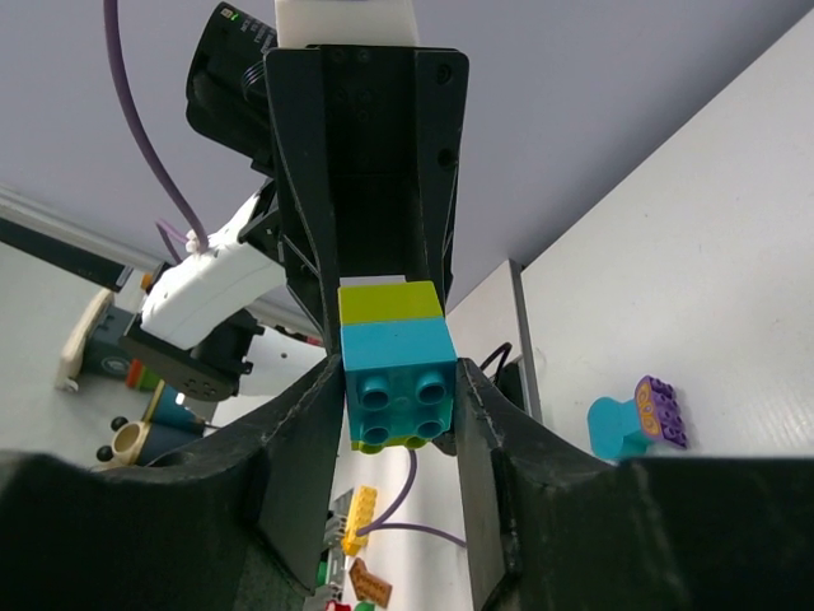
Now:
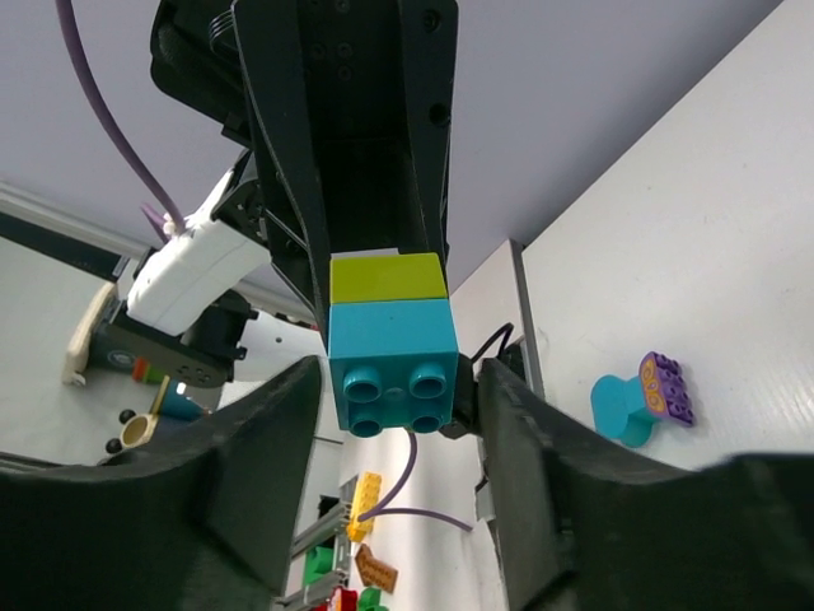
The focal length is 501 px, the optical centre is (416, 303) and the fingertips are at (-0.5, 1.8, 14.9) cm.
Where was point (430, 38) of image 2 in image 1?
[442, 90]
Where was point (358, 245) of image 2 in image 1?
[367, 271]
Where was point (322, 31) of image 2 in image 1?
[344, 78]
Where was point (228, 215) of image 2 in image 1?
[256, 239]
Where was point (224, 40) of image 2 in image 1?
[255, 88]
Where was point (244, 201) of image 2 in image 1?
[274, 227]
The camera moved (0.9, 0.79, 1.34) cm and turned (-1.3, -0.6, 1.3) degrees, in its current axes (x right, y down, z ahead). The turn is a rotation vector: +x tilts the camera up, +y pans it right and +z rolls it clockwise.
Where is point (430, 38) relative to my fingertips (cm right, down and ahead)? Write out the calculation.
Match in image 1: (442, 90)
Lens distortion: small
With the camera's turn undone = (442, 90) rotated by (1.3, 0.6, -1.3) degrees = (443, 76)
Shift in y = 76 − 38 = 38 px
Pixels from centre = 76 − 303 = -227 px
Depth = (focal length × move down − pixels from centre × move ahead) / shift = (501 × 0.79 − (-227) × 1.34) / 38 = (395.79 − (-304.18)) / 38 = 699.97 / 38 = 18.4 cm
Right of the camera = (x − centre x) × depth / focal length = (430 − 416) × 18.4 / 501 = 0.5 cm
Down from the camera = (y − centre y) × depth / focal length = (38 − 303) × 18.4 / 501 = -9.7 cm
Offset = (right, down, depth) − fingertips = (0.5, -9.7, 18.4) − (-0.5, 1.8, 14.9) = (1.0, -11.5, 3.5) cm
Between the fingers? no
